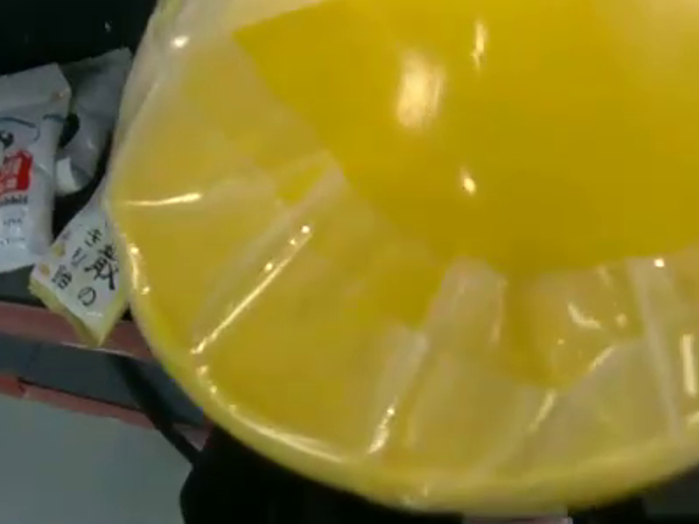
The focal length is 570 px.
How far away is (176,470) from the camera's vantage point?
96.7cm

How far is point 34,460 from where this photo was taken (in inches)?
42.97

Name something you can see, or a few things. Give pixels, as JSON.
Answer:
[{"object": "yellow lid", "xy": [487, 209]}]

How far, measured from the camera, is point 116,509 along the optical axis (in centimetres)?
98.7

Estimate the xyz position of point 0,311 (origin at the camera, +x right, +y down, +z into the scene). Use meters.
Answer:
(-0.327, 0.046, 0.573)

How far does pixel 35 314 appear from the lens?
21.60 inches

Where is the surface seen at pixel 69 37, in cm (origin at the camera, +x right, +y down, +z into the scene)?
(-30.6, -24.7, 65.1)

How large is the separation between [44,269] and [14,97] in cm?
20.9

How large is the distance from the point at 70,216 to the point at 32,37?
24.3 centimetres

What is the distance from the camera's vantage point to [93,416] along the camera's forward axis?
1035mm

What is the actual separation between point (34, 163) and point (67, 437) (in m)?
0.679

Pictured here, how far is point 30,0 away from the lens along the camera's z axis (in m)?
0.613

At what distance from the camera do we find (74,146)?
590 millimetres

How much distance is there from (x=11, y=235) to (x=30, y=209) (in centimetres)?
3.1

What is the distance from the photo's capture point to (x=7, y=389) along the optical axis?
3.722ft
